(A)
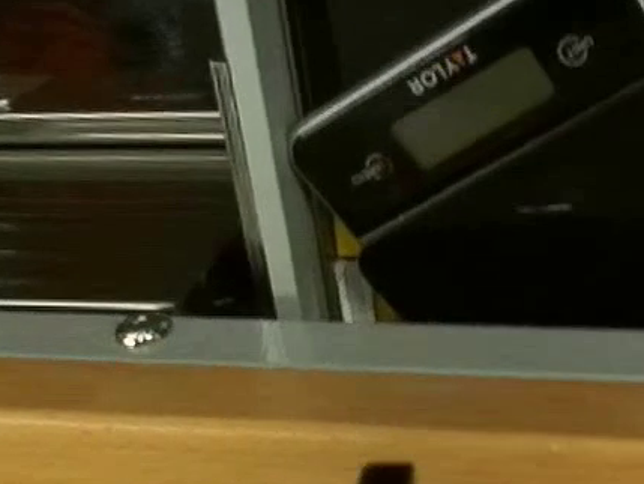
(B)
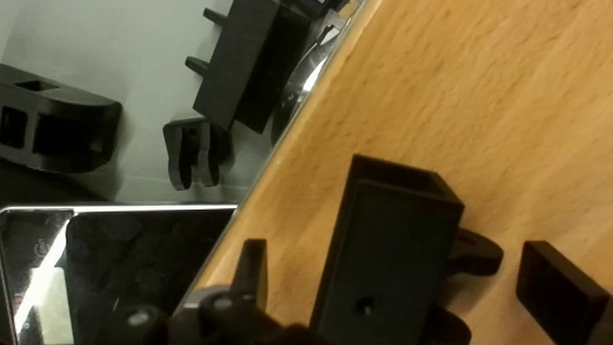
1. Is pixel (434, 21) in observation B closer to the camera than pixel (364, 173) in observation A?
Yes
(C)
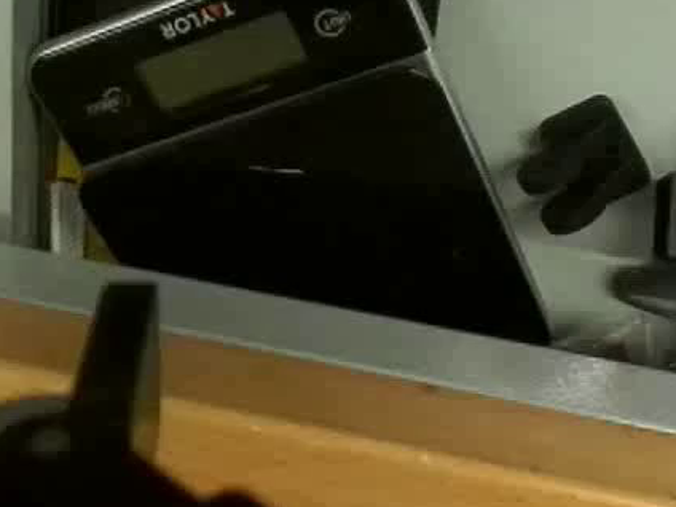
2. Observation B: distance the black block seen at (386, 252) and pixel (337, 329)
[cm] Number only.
3.0
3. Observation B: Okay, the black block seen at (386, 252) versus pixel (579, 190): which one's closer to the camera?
black block seen at (386, 252)
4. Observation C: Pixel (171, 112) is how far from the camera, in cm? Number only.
43.9
